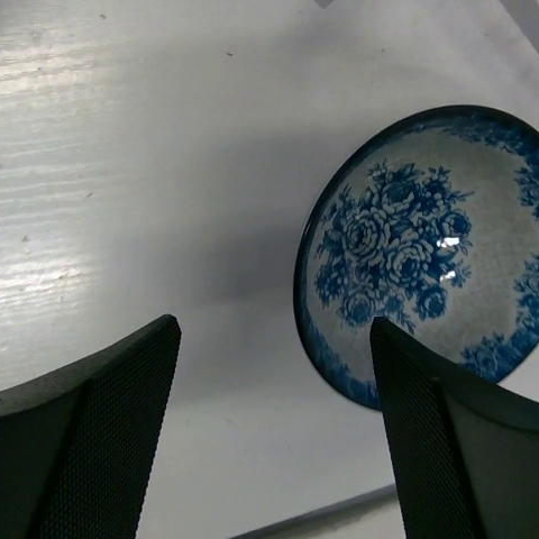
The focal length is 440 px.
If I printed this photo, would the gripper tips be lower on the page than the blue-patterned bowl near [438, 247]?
yes

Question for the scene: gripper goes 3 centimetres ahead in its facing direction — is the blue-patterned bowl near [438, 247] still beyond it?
yes

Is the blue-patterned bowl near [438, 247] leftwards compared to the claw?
no

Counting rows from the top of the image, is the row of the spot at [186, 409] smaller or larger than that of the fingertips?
larger

